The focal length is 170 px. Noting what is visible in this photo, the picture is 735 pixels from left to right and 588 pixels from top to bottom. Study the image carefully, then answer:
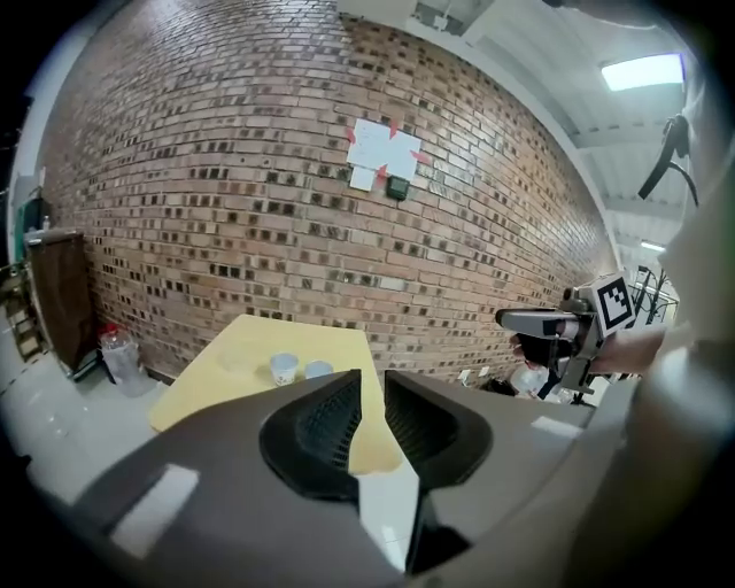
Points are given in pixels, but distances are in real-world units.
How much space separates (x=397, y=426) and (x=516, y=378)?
1.961 m

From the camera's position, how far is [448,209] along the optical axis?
29.78 inches

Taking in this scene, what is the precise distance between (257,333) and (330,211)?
58.0 cm

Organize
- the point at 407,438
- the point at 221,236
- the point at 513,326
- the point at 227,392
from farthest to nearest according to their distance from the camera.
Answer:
1. the point at 221,236
2. the point at 227,392
3. the point at 513,326
4. the point at 407,438

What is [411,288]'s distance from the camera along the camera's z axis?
0.849m

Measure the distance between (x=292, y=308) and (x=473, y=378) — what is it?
1467 mm

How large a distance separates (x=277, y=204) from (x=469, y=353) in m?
1.441

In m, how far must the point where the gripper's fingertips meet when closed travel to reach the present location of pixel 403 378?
0.022

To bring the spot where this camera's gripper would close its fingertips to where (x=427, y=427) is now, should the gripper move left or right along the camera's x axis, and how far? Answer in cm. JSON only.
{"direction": "right", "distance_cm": 1.8}

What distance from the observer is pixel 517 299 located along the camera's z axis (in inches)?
41.54

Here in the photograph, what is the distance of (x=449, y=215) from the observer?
76.6 centimetres

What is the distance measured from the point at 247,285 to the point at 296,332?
0.313m

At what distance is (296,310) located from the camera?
2.529 ft

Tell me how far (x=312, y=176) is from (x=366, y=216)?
278 millimetres

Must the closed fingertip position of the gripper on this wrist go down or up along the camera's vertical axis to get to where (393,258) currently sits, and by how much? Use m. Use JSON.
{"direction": "up", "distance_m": 0.193}

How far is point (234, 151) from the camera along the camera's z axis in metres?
0.497

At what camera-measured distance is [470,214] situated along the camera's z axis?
0.784 metres

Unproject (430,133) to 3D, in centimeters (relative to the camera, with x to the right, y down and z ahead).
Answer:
(28.3, -72.8, 62.2)

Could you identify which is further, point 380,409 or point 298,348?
point 298,348

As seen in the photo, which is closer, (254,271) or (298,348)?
(298,348)

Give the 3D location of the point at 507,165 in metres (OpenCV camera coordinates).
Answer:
(0.813, -0.730, 0.729)

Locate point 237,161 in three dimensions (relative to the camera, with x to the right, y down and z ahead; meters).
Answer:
(-0.551, -0.534, 0.516)

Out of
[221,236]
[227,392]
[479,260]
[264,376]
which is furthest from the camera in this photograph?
[479,260]

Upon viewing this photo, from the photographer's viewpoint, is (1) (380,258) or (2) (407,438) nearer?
(2) (407,438)

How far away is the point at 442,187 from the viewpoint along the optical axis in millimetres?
718

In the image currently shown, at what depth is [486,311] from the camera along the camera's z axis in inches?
39.85

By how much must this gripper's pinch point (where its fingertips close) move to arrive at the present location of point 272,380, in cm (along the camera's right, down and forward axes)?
(-29.1, 21.5, 32.4)
